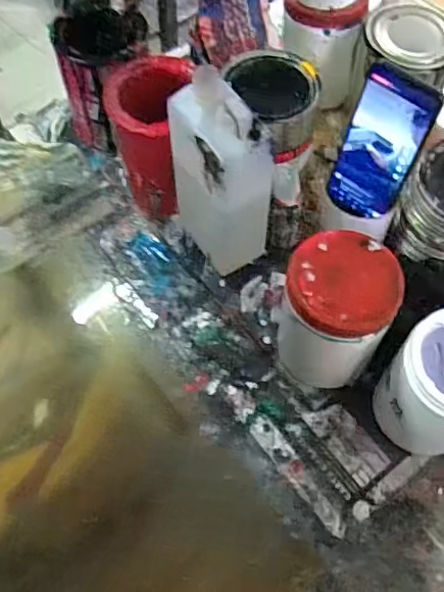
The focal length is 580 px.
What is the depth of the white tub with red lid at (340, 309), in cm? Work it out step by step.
Edge pixels: (337, 230), (337, 388)
Real size across the view ≈ 15.6 cm
Size in the image = 388 - 230 = 158 px
Distance from the camera = focal length × real size / size in the image = 580 × 15.6 / 158 = 57.3 cm
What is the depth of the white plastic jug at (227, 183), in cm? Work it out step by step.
Edge pixels: (210, 65), (231, 273)
Real size across the view ≈ 21.1 cm
Size in the image = √((231 - 210)² + (273 - 65)²) = 209 px
Distance from the camera = focal length × real size / size in the image = 580 × 21.1 / 209 = 58.6 cm
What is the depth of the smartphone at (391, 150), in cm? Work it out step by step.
Edge pixels: (411, 75), (351, 215)
Real size across the view ≈ 15.1 cm
Size in the image = √((411 - 351)² + (215 - 75)²) = 152 px
Distance from the camera = focal length × real size / size in the image = 580 × 15.1 / 152 = 57.6 cm
